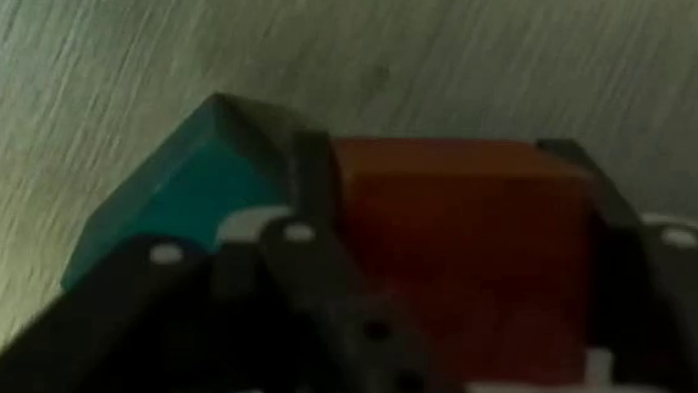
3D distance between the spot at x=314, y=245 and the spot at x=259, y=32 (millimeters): 122
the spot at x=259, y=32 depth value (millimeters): 234
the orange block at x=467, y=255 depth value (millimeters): 145
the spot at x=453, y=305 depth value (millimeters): 145
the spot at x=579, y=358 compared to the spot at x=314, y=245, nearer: spot at x=314, y=245
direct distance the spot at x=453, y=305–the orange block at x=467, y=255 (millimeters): 8
